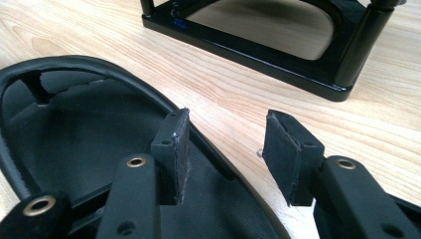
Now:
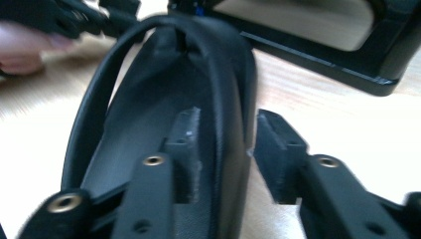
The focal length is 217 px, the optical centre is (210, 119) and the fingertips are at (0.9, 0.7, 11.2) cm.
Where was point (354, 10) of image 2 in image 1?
[317, 22]
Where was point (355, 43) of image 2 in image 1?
[317, 53]
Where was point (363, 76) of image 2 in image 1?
[322, 83]
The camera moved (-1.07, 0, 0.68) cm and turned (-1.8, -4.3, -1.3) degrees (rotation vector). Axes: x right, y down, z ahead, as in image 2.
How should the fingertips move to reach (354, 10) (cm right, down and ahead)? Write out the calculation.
Same point in image 1: (317, 22)
Lens distortion: small
With the camera's turn undone = (317, 22) rotated by (1.8, 4.3, 1.3) degrees = (342, 12)
Shift in x = 342 - 354 = -12 px
Pixels from centre = 342 - 210 = 132 px
Depth = (focal length × move right - pixels from centre × move ahead) / shift = (217 × (-1.07) - 132 × 0.68) / (-12) = (-232.19 - 89.76) / (-12) = -321.95 / (-12) = 26.8 cm
Right of the camera ≈ 18.1 cm
Down from the camera ≈ -13.6 cm
From the fingertips = (right, down, depth) - fingertips = (18.1, -13.6, 26.8) - (0.9, 0.7, 11.2) = (17.2, -14.3, 15.6) cm
Between the fingers? no
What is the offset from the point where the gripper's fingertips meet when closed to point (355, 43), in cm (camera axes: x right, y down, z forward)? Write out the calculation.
Same point in image 1: (317, 53)
Lens distortion: small, but the point shifts too little to triangulate reliably
Depth ≈ 22.2 cm
Right of the camera ≈ 15.1 cm
Down from the camera ≈ -7.9 cm
From the fingertips = (right, down, depth) - fingertips = (15.1, -7.9, 22.2) - (0.9, 0.7, 11.2) = (14.2, -8.6, 11.0) cm
Between the fingers? no
